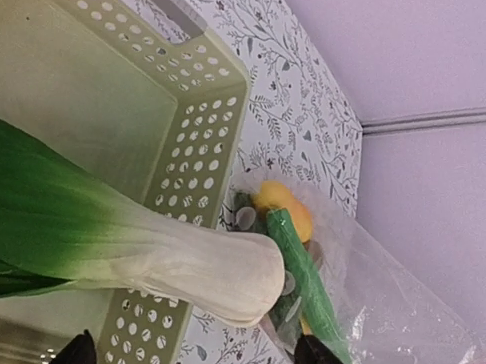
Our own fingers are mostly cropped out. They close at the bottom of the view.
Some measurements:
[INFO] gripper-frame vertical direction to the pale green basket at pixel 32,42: up
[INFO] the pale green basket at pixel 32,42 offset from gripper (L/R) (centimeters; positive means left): 12
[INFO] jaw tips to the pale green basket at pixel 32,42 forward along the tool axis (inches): 7
